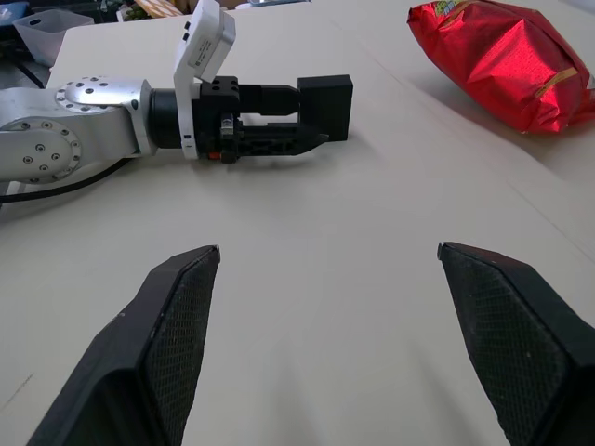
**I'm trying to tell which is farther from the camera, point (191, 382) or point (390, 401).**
Point (390, 401).

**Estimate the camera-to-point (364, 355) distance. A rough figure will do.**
8 inches.

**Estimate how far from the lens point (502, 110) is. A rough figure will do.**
13 inches.

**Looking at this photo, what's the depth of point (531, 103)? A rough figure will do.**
12 inches.

